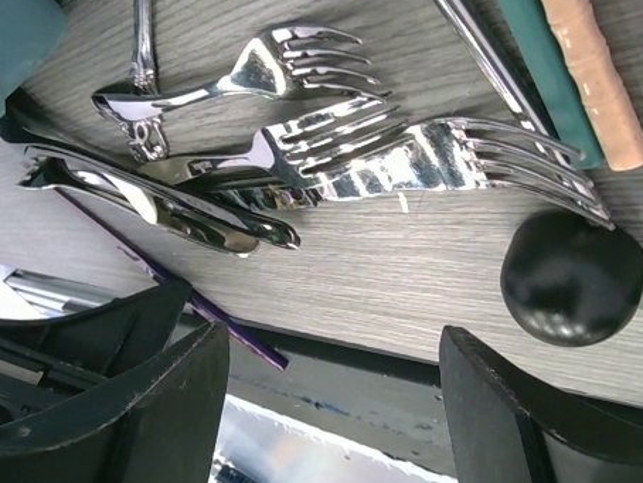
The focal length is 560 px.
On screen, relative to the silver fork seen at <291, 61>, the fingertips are lower.
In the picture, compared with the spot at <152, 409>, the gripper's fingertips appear higher.
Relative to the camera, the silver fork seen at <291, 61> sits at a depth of 16 centimetres.
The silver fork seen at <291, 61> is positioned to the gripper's left.
